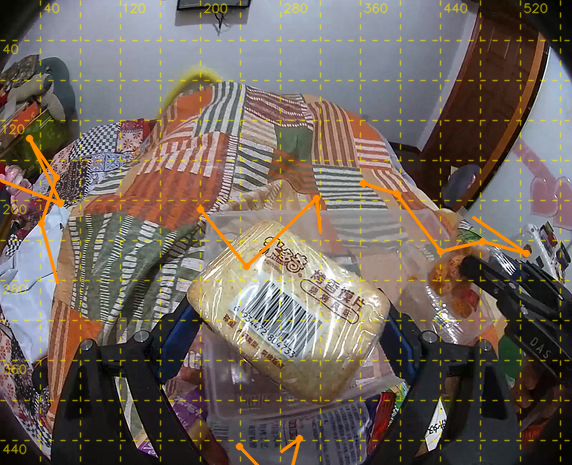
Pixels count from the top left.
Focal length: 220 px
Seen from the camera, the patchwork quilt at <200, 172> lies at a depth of 35.5 centimetres.
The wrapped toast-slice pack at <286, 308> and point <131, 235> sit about 19.4 centimetres from each other.
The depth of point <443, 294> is 14.4 centimetres.
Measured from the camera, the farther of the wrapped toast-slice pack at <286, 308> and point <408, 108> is point <408, 108>.
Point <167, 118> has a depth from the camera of 51.2 centimetres.
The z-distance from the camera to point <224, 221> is 18.1 centimetres.
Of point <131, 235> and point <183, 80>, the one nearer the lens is point <131, 235>.
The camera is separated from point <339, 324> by 7.8 centimetres.
